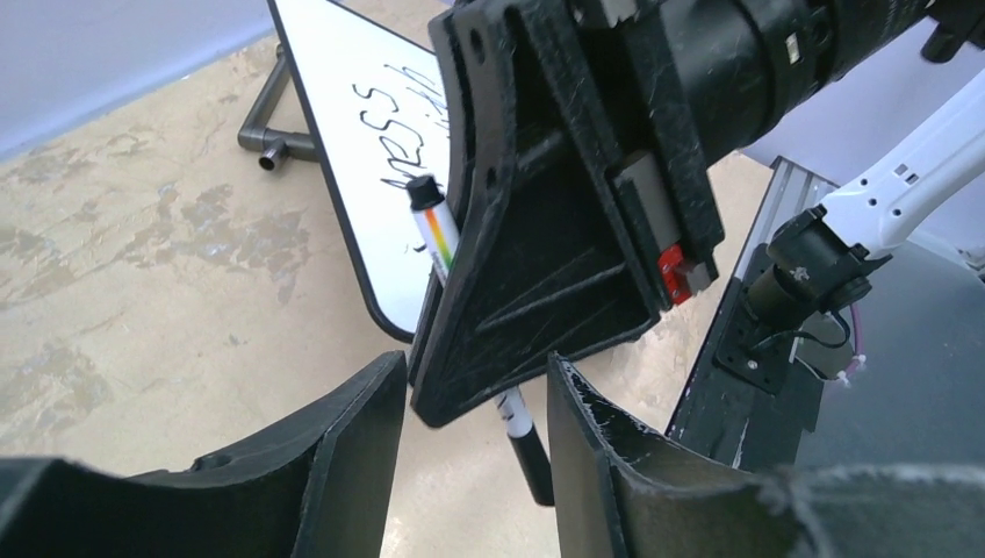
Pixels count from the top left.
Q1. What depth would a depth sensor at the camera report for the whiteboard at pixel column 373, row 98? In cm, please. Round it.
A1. 44

